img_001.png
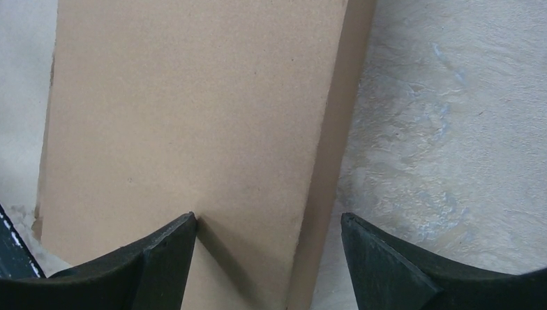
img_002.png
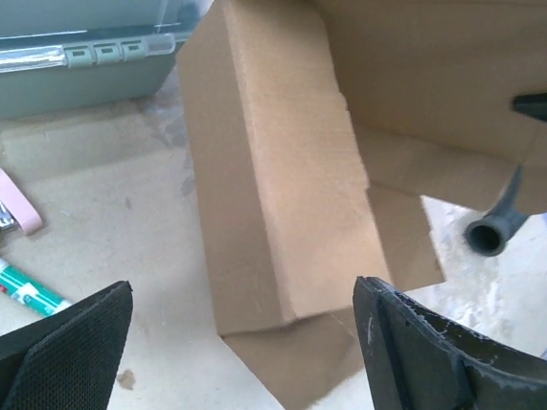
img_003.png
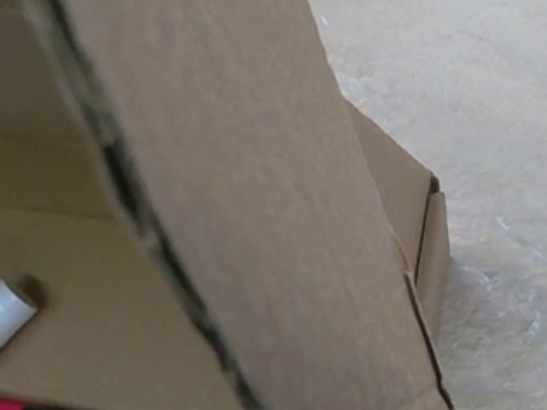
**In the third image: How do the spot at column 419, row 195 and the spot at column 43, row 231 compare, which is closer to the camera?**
spot at column 419, row 195

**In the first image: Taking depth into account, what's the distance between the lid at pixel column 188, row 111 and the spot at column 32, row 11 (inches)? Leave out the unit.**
11.1

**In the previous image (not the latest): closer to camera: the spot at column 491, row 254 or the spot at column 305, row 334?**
spot at column 305, row 334

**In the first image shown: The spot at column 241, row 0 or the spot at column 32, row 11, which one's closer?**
spot at column 241, row 0

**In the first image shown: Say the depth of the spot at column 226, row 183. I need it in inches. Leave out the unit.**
5.6

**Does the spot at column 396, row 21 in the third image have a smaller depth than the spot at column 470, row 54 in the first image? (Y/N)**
N.

